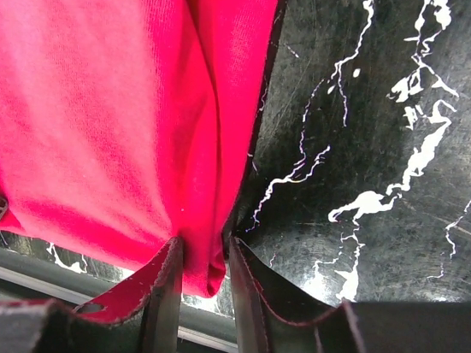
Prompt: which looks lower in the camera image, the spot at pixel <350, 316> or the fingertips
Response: The spot at pixel <350, 316>

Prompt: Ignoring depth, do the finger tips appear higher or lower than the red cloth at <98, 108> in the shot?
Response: Lower

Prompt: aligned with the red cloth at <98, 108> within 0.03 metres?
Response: No

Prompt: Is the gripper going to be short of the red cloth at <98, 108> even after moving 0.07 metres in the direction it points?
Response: No

